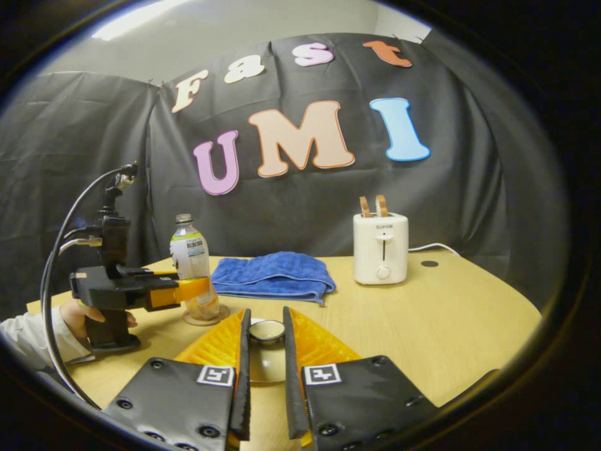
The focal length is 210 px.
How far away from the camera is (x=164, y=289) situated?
0.625 feet

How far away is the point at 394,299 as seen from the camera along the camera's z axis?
1.092ft

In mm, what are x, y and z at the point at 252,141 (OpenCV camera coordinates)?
(-191, -405, 771)

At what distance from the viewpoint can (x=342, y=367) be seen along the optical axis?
2.49 inches

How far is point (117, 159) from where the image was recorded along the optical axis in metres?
0.744

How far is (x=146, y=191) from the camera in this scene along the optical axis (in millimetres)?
893

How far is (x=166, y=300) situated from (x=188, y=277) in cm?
6.4

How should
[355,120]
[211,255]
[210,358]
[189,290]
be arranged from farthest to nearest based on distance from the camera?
[211,255] → [355,120] → [189,290] → [210,358]

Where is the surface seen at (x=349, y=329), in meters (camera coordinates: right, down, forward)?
(0.081, 0.175, 0.262)

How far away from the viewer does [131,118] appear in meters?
0.794

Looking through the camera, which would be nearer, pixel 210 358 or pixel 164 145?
pixel 210 358

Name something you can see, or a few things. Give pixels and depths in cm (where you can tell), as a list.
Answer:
- small round teacup lid (265, 331): 10.6 cm
- light wooden table (430, 325)

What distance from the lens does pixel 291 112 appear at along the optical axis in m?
0.718

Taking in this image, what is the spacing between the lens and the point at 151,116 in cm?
89.8

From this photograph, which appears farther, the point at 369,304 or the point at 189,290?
the point at 369,304

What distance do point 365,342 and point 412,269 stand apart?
1.082 ft

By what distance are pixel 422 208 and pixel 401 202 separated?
0.079 metres

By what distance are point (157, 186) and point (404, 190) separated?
1207mm
